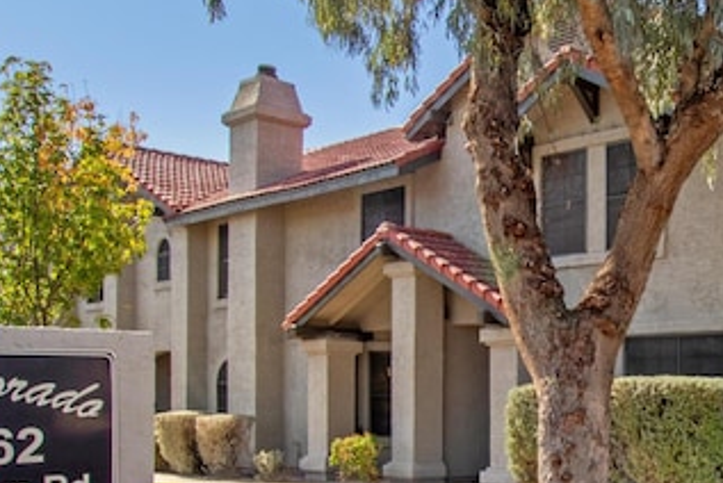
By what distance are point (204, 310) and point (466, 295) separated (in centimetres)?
1002

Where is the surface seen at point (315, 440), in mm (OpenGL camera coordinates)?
(-821, -3641, -20050)

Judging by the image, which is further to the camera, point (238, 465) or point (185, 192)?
point (185, 192)

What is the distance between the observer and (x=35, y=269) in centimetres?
1497

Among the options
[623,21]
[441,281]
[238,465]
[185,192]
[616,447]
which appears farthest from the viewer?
[185,192]

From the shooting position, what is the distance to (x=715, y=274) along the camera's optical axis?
14.7 m

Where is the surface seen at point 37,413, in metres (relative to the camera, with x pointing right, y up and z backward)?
(-1.46, -0.79, -5.16)

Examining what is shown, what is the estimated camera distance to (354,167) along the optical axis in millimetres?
21001

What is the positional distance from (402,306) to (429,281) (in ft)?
2.01

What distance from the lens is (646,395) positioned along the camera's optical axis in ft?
45.0

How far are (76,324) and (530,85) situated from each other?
28.6 feet

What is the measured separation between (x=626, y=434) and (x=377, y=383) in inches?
296

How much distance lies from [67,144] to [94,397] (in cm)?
1038

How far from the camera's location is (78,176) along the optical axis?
15009mm

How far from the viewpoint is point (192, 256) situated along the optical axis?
25189 millimetres

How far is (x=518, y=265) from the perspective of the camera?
991cm

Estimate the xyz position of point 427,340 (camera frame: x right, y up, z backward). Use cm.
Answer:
(109, -164, -1800)

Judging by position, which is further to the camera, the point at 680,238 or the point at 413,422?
the point at 413,422

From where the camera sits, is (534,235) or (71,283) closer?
(534,235)

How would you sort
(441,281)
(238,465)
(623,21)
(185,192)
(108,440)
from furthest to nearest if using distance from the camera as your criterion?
(185,192) → (238,465) → (441,281) → (623,21) → (108,440)

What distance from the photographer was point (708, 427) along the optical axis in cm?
1315

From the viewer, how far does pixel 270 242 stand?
76.1ft

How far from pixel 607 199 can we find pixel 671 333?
2262 millimetres
